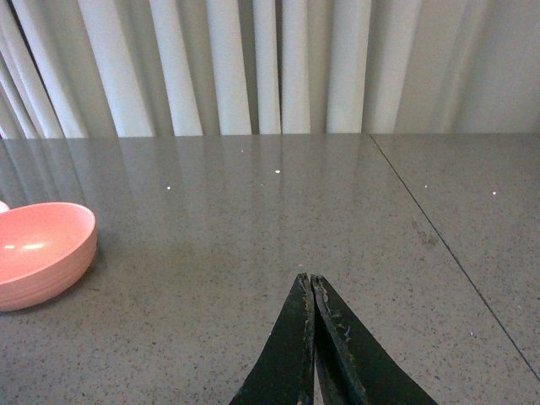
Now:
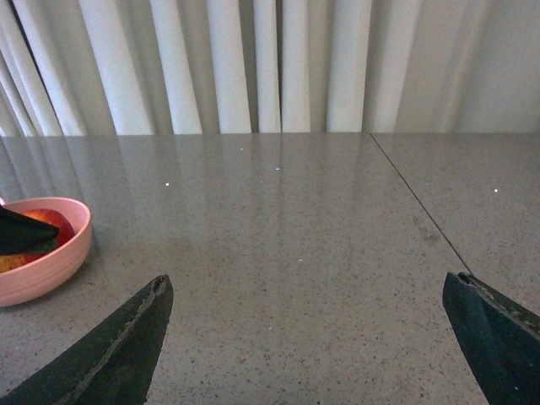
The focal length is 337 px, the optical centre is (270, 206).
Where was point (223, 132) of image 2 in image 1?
[223, 133]
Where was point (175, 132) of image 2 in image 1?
[176, 134]
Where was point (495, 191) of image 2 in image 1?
[494, 193]
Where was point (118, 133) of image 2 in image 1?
[119, 135]
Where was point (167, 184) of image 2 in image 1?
[168, 187]
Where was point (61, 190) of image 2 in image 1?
[63, 194]
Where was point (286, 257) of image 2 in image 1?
[286, 262]
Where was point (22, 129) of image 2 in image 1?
[23, 131]
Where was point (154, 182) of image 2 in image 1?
[156, 186]
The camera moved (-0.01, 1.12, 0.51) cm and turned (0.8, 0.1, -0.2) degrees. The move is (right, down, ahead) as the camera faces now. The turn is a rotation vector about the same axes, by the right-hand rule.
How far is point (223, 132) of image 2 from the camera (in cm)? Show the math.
Same point in image 1: (223, 133)
Lens distortion: small
Without the rotation = (223, 133) rotated by (-0.8, -0.1, 0.2) degrees = (223, 138)
Parallax in y = 138 - 132 = 6 px, too small to triangulate
Estimated depth ~ 72.2 cm
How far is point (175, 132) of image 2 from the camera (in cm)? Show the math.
Same point in image 1: (176, 134)
Lens distortion: small
Without the rotation = (176, 134) rotated by (-0.8, -0.1, 0.2) degrees = (176, 139)
Parallax in y = 139 - 132 = 7 px, too small to triangulate
Estimated depth ~ 72.2 cm
